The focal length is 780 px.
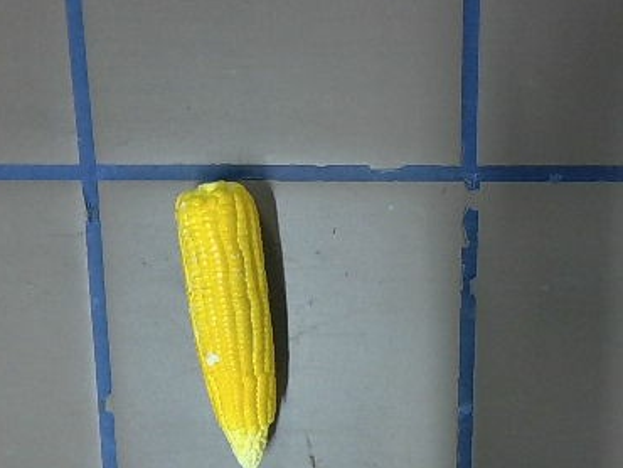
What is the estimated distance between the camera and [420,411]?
0.51 meters

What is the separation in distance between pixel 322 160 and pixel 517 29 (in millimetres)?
142

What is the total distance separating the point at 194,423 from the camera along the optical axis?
53.0cm

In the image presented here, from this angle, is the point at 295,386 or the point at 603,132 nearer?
the point at 603,132

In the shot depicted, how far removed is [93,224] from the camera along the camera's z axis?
0.52m

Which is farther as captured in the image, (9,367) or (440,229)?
(9,367)

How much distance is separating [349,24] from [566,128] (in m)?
0.15

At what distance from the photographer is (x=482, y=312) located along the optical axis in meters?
0.50

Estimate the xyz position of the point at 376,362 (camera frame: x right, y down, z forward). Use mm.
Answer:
(43, 85, 509)

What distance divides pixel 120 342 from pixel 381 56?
0.822 ft

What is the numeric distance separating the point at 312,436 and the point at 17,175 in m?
0.25

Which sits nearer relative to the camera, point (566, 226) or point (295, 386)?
point (566, 226)

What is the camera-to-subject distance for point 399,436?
1.688 ft

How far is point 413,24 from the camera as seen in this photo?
47.5cm

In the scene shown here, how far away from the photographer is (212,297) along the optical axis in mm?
469

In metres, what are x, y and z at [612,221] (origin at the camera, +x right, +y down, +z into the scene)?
(0.189, -0.008, 0.478)

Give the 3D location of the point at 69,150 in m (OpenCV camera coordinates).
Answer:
(-0.150, -0.051, 0.510)

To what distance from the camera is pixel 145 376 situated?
52.8 cm

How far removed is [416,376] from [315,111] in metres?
0.18

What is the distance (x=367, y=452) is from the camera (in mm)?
519

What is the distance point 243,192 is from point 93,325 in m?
0.14
